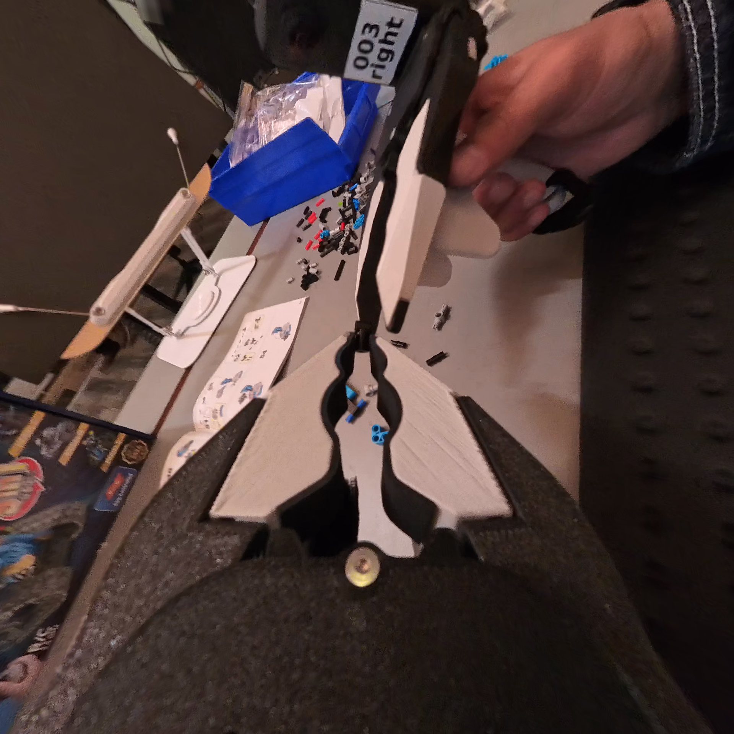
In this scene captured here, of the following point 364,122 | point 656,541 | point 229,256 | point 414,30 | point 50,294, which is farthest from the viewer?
point 229,256

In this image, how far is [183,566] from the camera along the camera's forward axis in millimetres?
55

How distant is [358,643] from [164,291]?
348.9 cm

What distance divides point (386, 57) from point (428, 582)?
0.242 meters

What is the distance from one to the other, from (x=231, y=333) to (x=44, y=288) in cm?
20.4

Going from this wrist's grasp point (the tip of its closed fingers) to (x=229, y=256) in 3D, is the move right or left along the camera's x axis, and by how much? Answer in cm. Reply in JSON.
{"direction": "left", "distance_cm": 27.6}

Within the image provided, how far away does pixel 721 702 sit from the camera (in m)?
0.105

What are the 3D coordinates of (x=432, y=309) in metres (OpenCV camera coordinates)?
(0.059, -0.052, 0.278)

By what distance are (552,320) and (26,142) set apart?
578mm

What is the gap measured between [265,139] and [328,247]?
0.267m

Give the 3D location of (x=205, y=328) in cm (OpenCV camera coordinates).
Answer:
(-26.8, -6.4, 51.1)

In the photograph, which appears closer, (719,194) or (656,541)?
(656,541)

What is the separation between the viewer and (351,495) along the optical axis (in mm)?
236

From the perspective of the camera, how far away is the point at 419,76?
146 mm

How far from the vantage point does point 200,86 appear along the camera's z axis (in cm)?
140.7

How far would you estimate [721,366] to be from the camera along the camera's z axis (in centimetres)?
14.4

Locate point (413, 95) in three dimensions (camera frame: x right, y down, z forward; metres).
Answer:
(0.022, -0.129, 0.146)

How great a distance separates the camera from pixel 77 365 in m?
3.265

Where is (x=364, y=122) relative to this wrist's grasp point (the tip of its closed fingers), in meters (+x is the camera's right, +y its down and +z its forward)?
(-0.004, -0.364, 0.324)

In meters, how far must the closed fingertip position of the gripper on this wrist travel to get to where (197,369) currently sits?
0.409

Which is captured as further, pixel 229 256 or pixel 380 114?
pixel 229 256

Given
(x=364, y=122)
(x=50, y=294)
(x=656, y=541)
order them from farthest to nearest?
(x=364, y=122) → (x=50, y=294) → (x=656, y=541)

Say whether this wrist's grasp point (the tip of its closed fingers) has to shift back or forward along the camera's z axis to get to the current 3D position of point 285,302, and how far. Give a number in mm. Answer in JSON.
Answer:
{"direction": "forward", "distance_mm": 267}

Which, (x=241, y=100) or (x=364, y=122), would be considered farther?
(x=241, y=100)

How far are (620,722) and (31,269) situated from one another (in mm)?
541

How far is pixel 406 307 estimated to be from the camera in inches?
5.33

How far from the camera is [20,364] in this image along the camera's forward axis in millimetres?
347
